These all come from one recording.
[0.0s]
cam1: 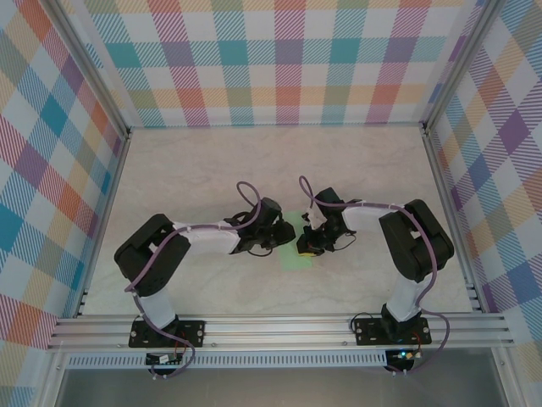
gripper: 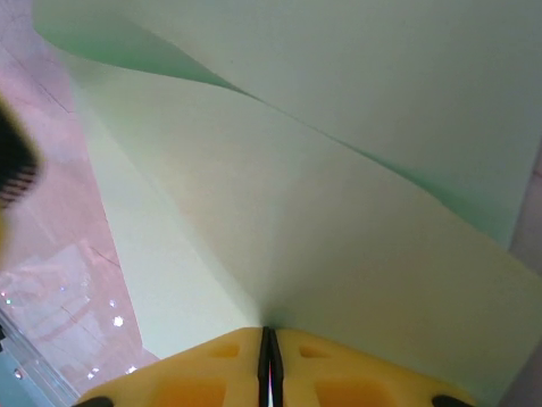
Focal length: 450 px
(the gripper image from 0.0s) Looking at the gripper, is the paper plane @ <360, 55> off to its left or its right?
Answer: right
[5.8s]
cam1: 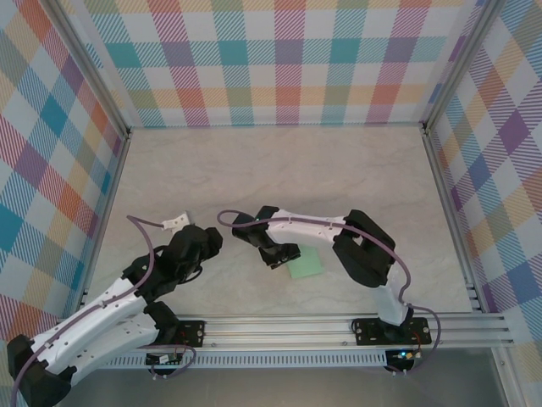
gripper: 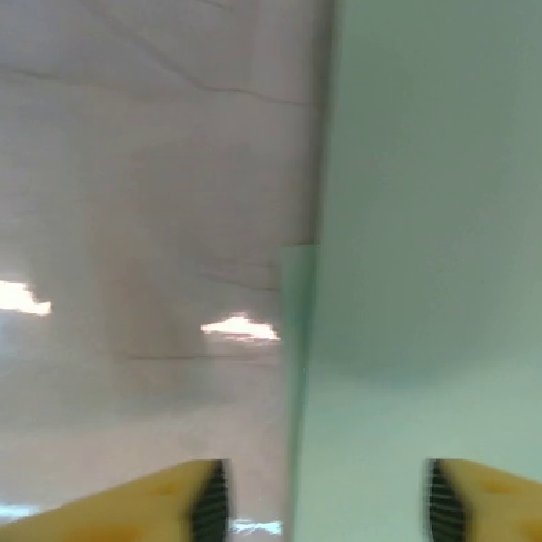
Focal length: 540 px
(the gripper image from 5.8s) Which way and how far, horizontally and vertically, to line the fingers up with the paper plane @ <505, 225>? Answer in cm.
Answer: right 3.6, up 3.4
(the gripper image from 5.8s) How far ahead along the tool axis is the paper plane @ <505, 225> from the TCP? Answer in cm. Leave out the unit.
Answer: 3.6
